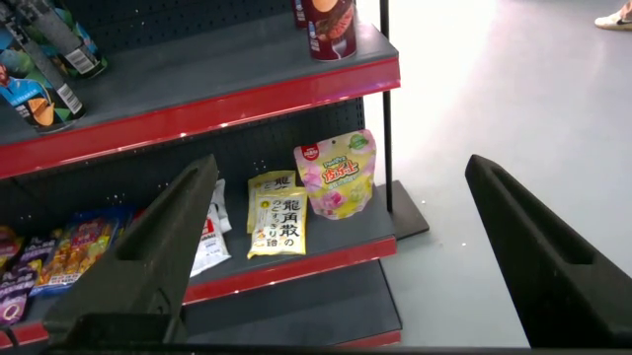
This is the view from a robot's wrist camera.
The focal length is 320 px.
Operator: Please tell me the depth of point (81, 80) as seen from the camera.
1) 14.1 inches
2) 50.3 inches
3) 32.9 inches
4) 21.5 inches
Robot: 4) 21.5 inches
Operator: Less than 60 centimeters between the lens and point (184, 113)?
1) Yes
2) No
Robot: 1) Yes
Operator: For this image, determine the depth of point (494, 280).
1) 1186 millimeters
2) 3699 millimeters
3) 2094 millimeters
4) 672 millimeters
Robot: 1) 1186 millimeters
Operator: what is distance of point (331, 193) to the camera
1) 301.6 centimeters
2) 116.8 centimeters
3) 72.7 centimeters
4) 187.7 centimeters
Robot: 3) 72.7 centimeters
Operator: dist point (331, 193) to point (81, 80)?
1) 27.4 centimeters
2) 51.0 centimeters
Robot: 2) 51.0 centimeters
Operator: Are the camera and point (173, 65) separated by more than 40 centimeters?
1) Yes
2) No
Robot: 1) Yes
